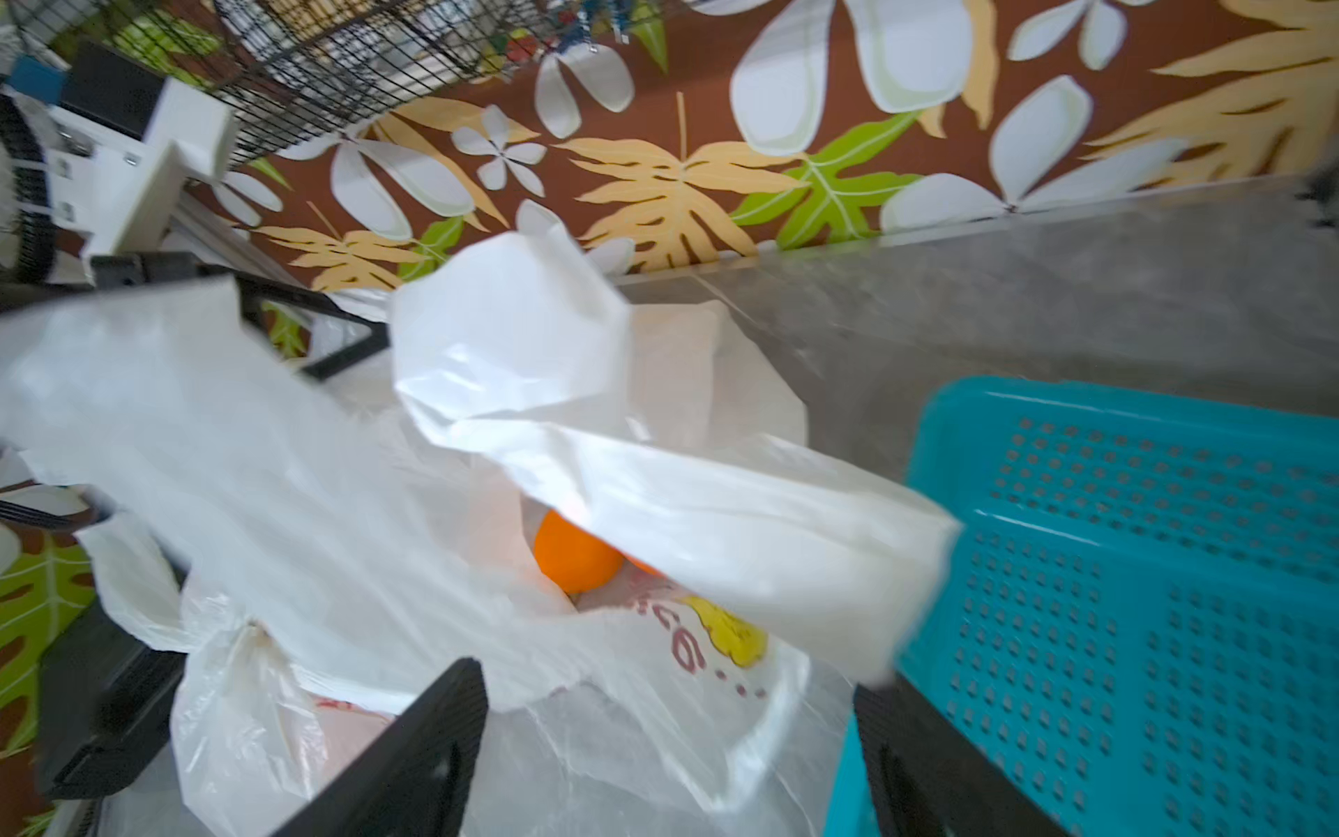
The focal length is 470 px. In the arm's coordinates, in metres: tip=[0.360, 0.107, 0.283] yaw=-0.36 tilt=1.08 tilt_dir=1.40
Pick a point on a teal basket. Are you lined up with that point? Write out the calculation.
Teal basket: pixel (1123, 649)
Going straight down, the gripper lands at: (805, 730)
Gap right in the picture ≈ 0.187 m
Gap up in the picture ≈ 0.036 m
Picture right, in the arm's axes = (cos(yaw), sin(yaw)) = (cos(-0.36), sin(-0.36)) = (0.936, -0.352)
Picture up, in the arm's axes = (-sin(yaw), cos(yaw)) = (0.352, 0.936)
Move = gap right × picture right + gap up × picture up = 0.187 × (0.936, -0.352) + 0.036 × (0.352, 0.936) = (0.188, -0.032) m
Goal = tip + move = (0.360, 0.107) + (0.188, -0.032) = (0.548, 0.075) m
Distance to move = √(0.188² + (-0.032)²) = 0.191 m
Lined up (within 0.02 m)? 0.191 ≥ 0.02, so no
